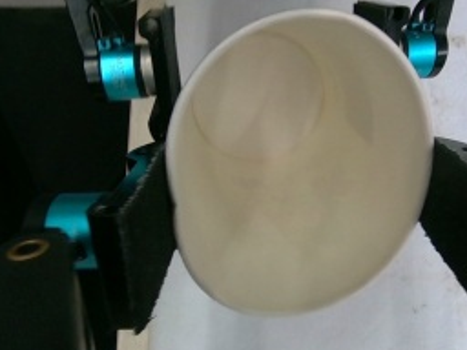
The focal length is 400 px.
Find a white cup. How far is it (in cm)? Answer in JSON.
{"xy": [300, 144], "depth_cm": 13.9}
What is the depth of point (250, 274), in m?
0.099
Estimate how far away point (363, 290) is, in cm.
18.4
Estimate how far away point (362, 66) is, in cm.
10.1
